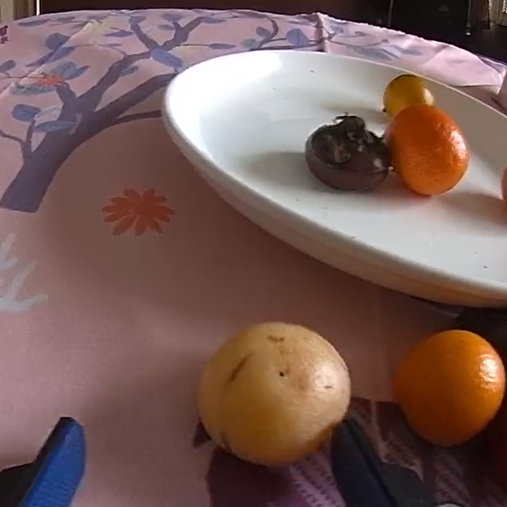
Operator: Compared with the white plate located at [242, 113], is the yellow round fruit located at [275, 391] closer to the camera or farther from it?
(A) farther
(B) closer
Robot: (B) closer
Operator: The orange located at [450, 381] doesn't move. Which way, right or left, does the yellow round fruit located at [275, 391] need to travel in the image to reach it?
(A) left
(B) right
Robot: (B) right
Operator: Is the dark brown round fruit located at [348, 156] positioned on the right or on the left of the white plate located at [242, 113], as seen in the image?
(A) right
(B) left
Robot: (A) right
